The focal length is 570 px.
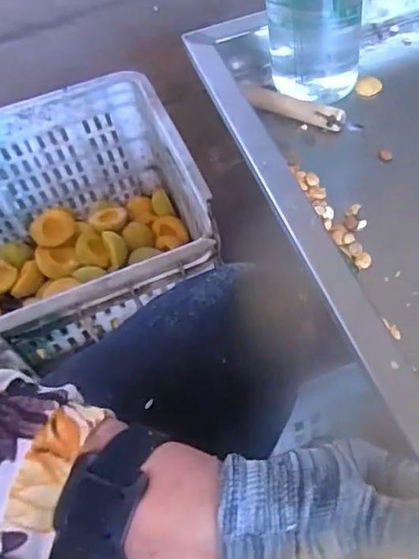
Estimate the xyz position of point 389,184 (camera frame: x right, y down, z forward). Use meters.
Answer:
(0.168, -0.090, 0.498)

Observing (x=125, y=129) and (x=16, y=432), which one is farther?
(x=125, y=129)

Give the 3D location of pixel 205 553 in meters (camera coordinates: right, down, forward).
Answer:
(0.001, 0.120, 0.276)

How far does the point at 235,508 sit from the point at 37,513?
0.093 m

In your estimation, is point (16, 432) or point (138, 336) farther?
point (138, 336)

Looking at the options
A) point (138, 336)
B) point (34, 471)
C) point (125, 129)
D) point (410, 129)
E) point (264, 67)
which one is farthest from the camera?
point (125, 129)

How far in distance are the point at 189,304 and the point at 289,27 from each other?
0.312m

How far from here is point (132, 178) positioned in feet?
3.224

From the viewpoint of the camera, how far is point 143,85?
0.830 metres

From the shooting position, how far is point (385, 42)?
1.960ft

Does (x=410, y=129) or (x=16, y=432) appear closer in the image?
(x=16, y=432)

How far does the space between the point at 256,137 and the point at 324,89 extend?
0.454 ft

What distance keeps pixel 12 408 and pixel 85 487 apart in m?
0.053

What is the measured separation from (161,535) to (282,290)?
0.768ft

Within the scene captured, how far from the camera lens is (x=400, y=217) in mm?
478

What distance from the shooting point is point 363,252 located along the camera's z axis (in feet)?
1.502

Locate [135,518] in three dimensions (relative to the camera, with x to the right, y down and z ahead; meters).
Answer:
(-0.031, 0.105, 0.279)

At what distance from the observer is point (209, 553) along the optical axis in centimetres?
27.6

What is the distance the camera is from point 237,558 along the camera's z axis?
0.855 feet

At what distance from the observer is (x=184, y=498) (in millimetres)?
274

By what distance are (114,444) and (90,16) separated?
133.7 cm

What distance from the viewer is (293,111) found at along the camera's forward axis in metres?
0.542

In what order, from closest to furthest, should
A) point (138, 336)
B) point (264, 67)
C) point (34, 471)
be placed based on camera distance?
point (34, 471), point (138, 336), point (264, 67)
